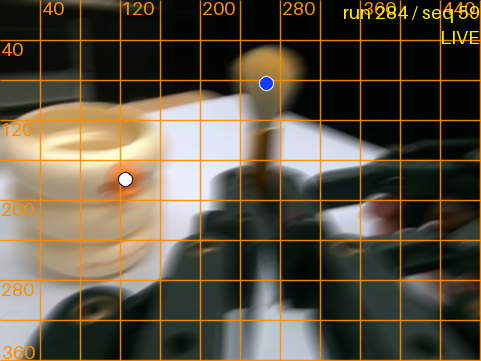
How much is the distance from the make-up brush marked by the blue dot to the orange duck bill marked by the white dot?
12.6cm
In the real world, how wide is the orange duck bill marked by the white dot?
1.7cm
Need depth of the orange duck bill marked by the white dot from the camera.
19.0cm
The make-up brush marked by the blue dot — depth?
8.8cm
